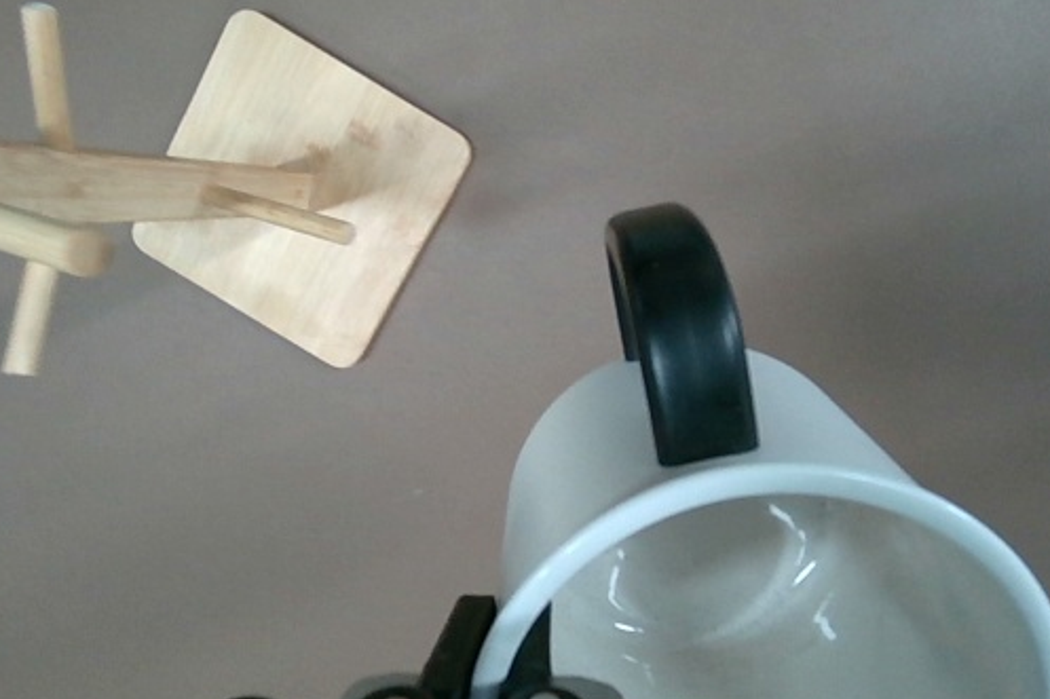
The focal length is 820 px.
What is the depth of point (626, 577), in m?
0.209
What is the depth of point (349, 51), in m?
0.479
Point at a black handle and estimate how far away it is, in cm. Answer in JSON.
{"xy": [670, 284], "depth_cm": 12.5}
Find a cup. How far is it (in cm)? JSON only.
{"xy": [767, 575], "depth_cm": 20.5}
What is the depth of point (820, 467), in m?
0.120
